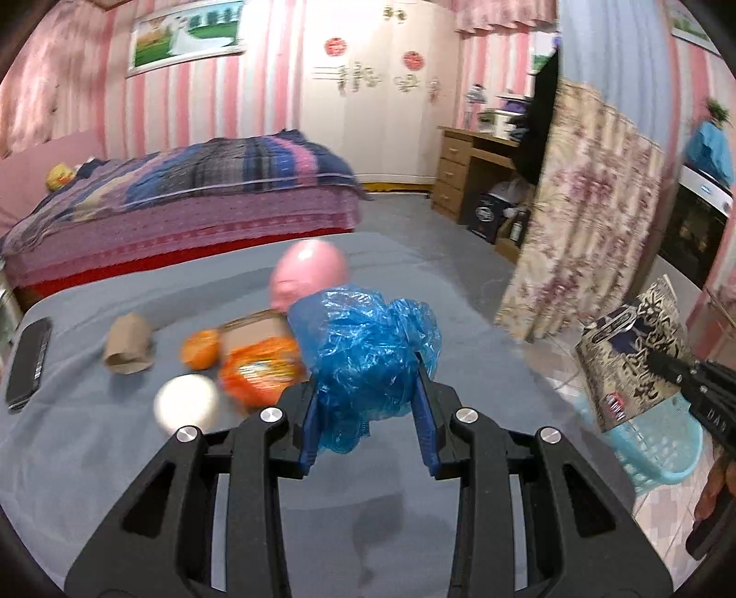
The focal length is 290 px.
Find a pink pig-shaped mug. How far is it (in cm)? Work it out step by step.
Pixel: (313, 264)
Endpoints: (270, 286), (342, 253)
Span in pixels = √((342 − 270)² + (286 − 253)²) = 79 px
Physical span ≈ 8.4 cm
Depth = focal length × physical span ÷ span in pixels = 290 × 8.4 ÷ 79 = 30.8 cm
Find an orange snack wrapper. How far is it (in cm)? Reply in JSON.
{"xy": [256, 372], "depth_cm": 21.5}
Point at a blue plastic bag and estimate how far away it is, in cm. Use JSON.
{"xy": [359, 343], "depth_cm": 10.2}
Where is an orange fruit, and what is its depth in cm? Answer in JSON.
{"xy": [200, 349], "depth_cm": 22.5}
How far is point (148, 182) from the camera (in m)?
0.85
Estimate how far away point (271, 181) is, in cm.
99.3
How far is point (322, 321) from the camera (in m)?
0.12
